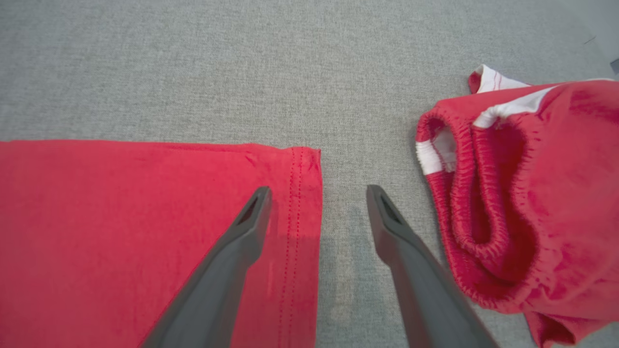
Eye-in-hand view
The distance between the lens and the point at (93, 188) is 12.0 cm.
The photo places the elastic waistband at pixel (522, 193) at a depth of 11.7 cm.
Measured from the camera, the red hem at pixel (297, 217) is 12.9 cm away.
In camera coordinates, the point at (78, 333) has a depth of 10.5 cm.
